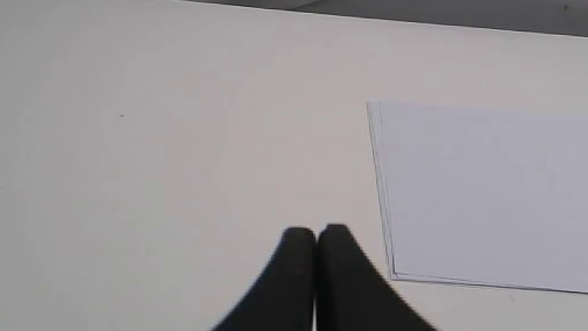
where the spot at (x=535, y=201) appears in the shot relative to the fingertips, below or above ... above
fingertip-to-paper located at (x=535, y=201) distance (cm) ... 34.2
